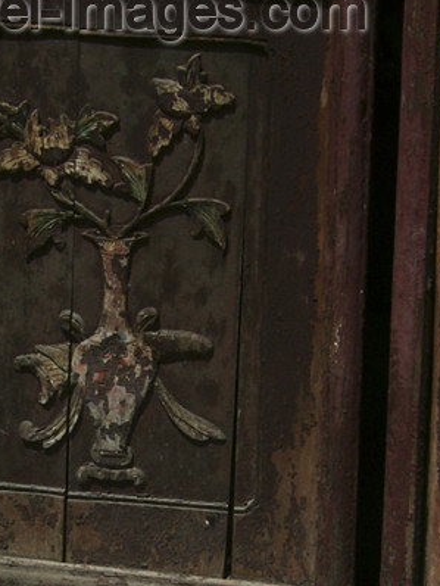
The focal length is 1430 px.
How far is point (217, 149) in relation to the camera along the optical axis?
2.21 meters

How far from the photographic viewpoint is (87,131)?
87.5 inches

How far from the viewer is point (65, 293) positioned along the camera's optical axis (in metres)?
2.29

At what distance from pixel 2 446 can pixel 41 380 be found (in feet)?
0.45

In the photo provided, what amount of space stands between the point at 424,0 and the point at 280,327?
1.74 ft

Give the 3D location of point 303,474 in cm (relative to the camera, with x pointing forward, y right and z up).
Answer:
(225, 13, -29)

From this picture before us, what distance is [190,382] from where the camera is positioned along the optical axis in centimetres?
227

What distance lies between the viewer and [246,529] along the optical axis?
229 centimetres

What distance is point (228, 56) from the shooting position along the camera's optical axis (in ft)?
7.15

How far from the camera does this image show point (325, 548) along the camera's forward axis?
2.24m

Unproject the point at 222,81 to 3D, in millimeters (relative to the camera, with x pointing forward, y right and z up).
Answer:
(2186, 4, 319)

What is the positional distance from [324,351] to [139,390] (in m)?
0.31

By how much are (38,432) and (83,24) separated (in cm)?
65

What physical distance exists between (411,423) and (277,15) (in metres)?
0.64

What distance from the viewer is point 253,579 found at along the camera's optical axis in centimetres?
230

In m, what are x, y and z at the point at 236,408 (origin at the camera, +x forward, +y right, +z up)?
(2.26, 0.03, -0.18)

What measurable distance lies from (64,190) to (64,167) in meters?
0.04

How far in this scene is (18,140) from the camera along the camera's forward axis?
88.7 inches
